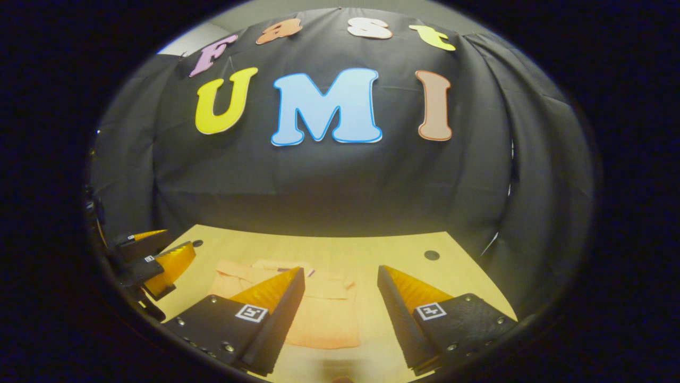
nearest pick (the surface at 283,82, the shirt near 324,313): the shirt near 324,313
measured distance the shirt near 324,313 to the surface at 292,118: 58 cm
greater camera distance (the surface at 414,82, the surface at 236,216): the surface at 236,216
the surface at 292,118 depth estimate: 46 cm
depth at the surface at 207,200: 54 cm
sensor-to-surface at 220,133 distance: 46 cm
line length the surface at 287,120 to the surface at 236,216: 44 cm
distance from camera to the surface at 287,120: 46 cm
